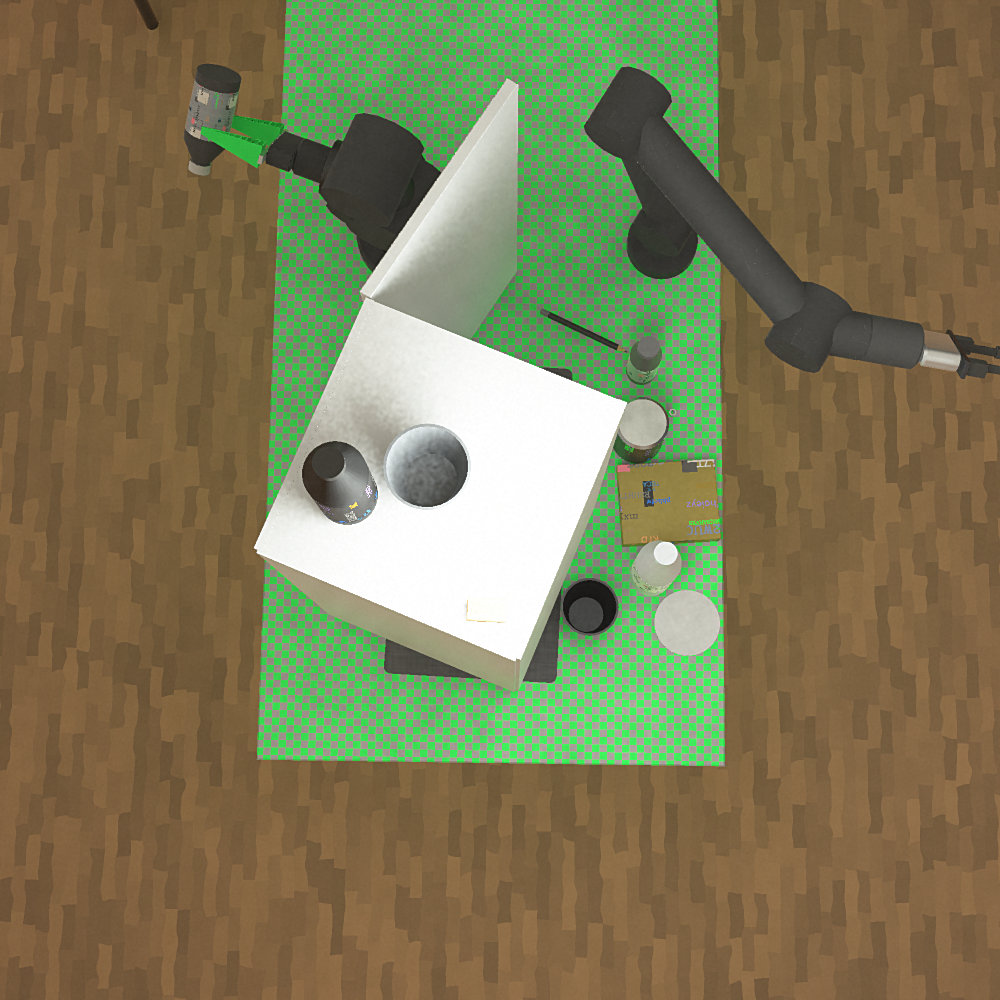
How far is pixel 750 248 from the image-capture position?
196.4 cm

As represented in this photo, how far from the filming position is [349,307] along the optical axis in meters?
2.345

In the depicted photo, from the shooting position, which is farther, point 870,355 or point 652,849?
point 652,849

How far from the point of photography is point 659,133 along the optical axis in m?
1.964

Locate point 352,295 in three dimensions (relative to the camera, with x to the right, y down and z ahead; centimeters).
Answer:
(-21.7, -30.1, 234.8)

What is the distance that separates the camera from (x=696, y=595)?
2266 millimetres

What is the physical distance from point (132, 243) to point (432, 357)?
5.792 ft

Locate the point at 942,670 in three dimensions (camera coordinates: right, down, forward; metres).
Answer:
(0.856, 0.330, 3.089)

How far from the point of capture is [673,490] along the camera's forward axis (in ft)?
7.440

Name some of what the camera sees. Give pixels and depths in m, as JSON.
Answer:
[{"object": "cup", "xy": [589, 606], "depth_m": 2.265}, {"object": "bottle", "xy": [655, 568], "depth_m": 2.097}]

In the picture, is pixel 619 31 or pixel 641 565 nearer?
pixel 641 565

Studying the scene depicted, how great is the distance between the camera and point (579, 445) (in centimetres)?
164.2

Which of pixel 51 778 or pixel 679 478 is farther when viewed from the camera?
pixel 51 778

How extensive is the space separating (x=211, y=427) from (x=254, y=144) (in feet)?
3.624

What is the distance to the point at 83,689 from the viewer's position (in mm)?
3096

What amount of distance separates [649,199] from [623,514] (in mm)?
442

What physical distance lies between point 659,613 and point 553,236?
57.8cm

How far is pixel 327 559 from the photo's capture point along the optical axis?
1.624m
